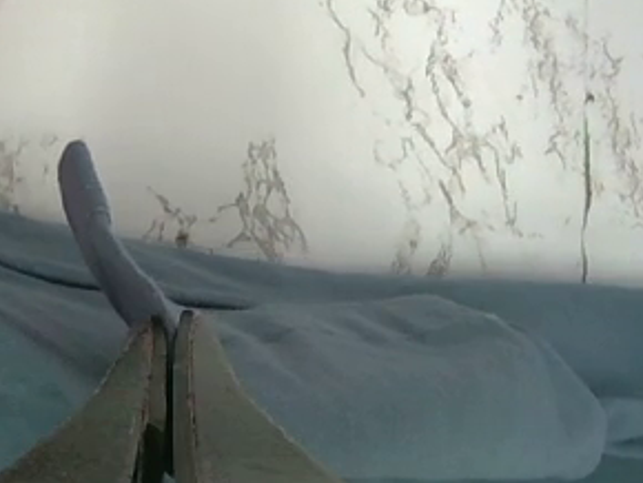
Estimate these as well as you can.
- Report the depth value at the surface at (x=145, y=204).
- 334 mm.
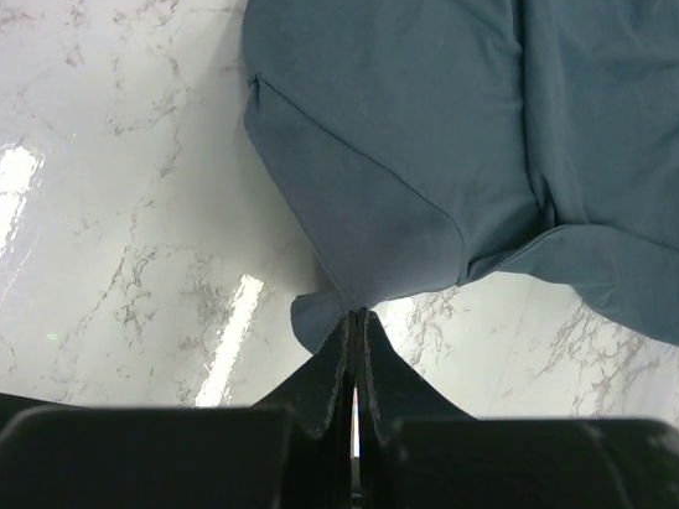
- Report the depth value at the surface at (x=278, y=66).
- 295 mm.
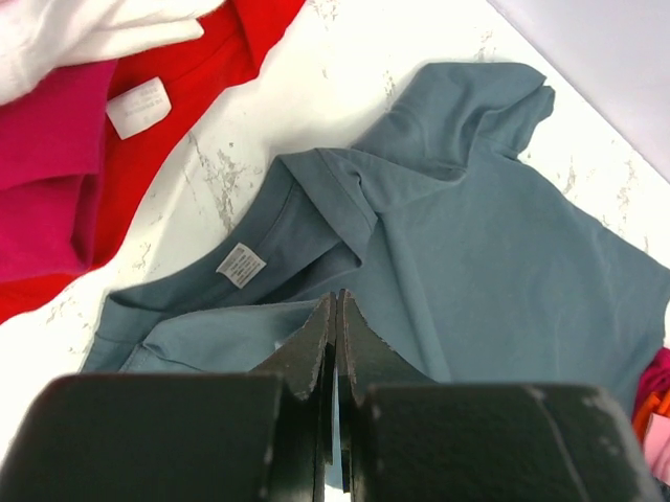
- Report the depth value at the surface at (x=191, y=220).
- 281 mm.
